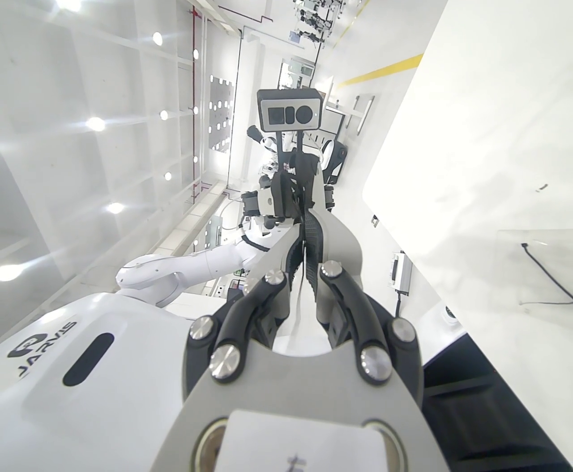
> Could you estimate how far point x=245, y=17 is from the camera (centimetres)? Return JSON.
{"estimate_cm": 578.3}
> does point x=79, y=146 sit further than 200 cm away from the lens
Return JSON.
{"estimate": true}
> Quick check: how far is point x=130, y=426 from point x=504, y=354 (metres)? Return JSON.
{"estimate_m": 0.492}
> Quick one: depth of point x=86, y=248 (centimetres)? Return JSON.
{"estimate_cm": 407.5}
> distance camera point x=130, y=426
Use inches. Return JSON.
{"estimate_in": 10.4}
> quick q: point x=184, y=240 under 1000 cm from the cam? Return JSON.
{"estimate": true}
